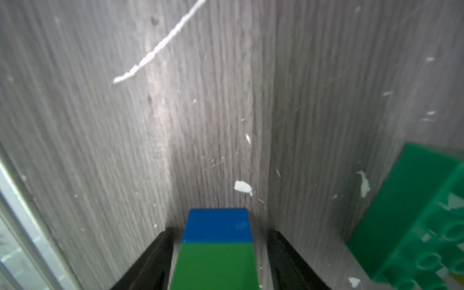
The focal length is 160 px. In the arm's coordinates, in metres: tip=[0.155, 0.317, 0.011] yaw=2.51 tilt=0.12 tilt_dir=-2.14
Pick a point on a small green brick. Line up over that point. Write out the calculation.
Small green brick: at (213, 266)
Going straight down, the gripper lands at: (225, 238)
Gap right in the picture ≈ -0.005 m
Gap up in the picture ≈ 0.020 m (measured parallel to the ground, though from here the point appears below the landing spot)
Picture right, in the arm's axes = (cos(yaw), sin(yaw)) = (cos(2.51), sin(2.51)) = (-0.807, 0.590)
Picture up, in the arm's axes = (-sin(yaw), cos(yaw)) = (-0.590, -0.807)
Move = gap right × picture right + gap up × picture up = -0.005 × (-0.807, 0.590) + 0.020 × (-0.590, -0.807) = (-0.008, -0.019) m
New position = tip + move = (0.155, 0.317) + (-0.008, -0.019) = (0.147, 0.298) m
Distance to move = √((-0.008)² + (-0.019)²) = 0.021 m
Lined up to begin with (within 0.02 m)? 0.021 ≥ 0.02, so no
